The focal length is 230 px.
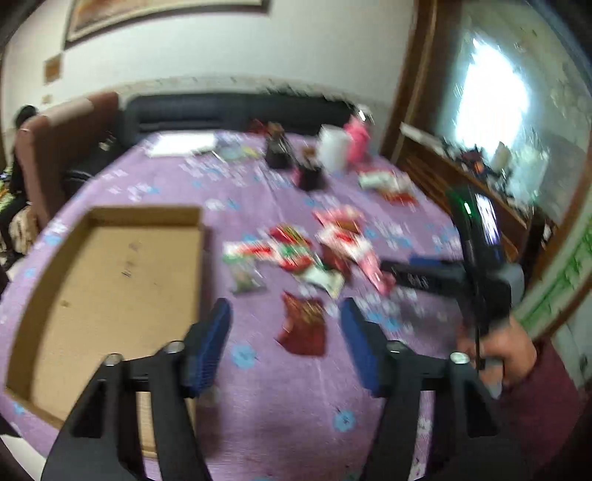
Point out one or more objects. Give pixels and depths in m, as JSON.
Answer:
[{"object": "shallow cardboard box", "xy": [144, 215], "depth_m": 0.293}]

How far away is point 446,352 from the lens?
8.36 inches

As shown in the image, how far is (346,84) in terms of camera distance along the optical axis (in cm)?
146.4

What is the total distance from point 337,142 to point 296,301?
0.45 meters

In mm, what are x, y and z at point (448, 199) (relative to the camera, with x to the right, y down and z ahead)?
(144, -38, 161)

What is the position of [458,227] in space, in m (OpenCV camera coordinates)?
(0.147, -0.013, 0.152)

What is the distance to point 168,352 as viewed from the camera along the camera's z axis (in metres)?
0.07

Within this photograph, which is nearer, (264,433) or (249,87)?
(264,433)

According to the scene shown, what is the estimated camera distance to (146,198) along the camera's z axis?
354 mm

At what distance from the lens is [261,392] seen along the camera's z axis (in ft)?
0.55

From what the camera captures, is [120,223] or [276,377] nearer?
[276,377]

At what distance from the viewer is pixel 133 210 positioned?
286 millimetres

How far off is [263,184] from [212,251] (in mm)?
213

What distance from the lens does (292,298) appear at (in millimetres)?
230

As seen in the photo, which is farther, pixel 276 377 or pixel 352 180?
pixel 352 180

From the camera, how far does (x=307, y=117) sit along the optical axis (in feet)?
4.68

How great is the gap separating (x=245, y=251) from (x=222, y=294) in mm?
69

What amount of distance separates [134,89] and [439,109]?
229.2 centimetres
